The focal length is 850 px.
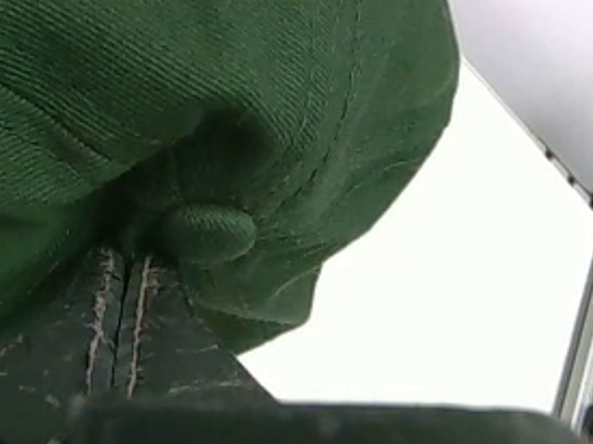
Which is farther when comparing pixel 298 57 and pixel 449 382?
pixel 449 382

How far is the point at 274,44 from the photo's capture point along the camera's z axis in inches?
4.68

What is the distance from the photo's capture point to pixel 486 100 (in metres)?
0.610

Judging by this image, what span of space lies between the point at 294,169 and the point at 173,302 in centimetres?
2.8

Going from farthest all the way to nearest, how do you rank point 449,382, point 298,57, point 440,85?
point 449,382 → point 440,85 → point 298,57

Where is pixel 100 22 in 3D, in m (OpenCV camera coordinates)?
(-0.025, -0.025, 0.104)

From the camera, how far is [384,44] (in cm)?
14.7

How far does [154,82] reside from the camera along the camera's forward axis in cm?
10.7

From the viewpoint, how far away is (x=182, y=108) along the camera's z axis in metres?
0.111

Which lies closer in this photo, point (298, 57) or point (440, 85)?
point (298, 57)

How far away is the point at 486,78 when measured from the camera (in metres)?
0.666

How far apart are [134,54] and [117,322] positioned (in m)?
0.034

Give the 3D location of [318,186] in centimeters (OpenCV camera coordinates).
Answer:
(0.3, -0.6, 13.9)

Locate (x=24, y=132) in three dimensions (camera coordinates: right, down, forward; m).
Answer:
(-0.036, -0.012, 0.107)

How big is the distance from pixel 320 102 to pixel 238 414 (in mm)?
94

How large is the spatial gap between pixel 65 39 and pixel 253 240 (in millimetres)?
44

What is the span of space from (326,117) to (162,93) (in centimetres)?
3.0

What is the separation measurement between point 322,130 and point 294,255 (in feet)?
0.115

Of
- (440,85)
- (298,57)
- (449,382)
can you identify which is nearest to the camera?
(298,57)

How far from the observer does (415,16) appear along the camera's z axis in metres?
0.157

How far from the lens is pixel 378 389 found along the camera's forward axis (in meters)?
0.485

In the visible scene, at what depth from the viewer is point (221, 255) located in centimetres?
13.0
